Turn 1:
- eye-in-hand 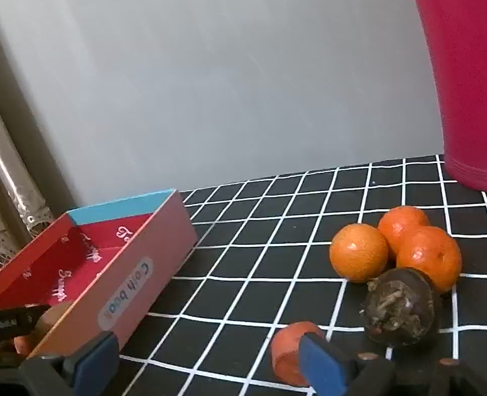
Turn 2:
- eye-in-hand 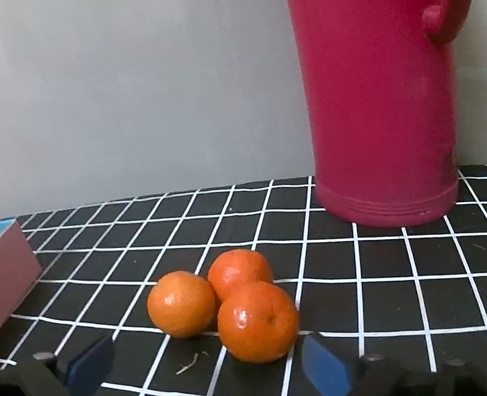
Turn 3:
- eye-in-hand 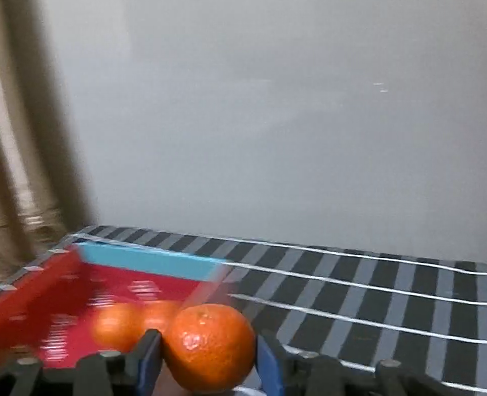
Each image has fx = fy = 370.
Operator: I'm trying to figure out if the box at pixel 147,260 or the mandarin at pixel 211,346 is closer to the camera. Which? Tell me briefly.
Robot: the mandarin
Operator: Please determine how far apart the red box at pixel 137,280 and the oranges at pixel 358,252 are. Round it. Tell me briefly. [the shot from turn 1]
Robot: About 7 inches.
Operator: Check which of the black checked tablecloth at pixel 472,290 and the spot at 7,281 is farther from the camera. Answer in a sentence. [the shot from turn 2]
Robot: The spot at 7,281 is farther.
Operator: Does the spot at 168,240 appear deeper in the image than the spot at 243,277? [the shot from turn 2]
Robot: yes
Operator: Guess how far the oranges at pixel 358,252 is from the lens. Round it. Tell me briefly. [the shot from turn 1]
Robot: Estimated at 9 inches.
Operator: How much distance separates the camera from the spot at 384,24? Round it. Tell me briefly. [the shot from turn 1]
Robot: 15 inches, roughly.
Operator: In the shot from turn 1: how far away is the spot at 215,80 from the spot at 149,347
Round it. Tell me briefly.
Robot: Best guess: 14 inches.
